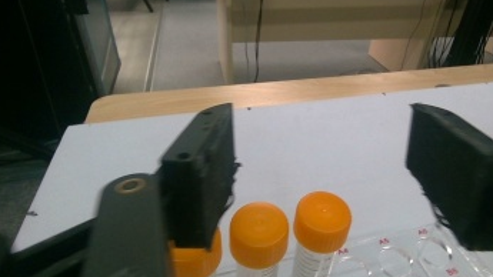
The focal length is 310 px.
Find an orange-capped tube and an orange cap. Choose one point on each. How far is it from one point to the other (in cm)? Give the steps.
Orange-capped tube: at (322, 217), depth: about 11.2 cm
Orange cap: at (259, 226), depth: about 10.7 cm
Difference in the image plane: about 2.2 cm
Depth difference = 11.2 - 10.7 = 0.5 cm
Total distance = sqrt(difference in the image plane^2 + depth difference^2) = sqrt(2.2^2 + 0.5^2) = 2.3 cm
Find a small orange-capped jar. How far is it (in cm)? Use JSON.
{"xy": [196, 262], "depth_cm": 8.1}
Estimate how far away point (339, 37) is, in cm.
167.1
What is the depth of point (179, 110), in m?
0.414
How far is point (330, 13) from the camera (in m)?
1.583
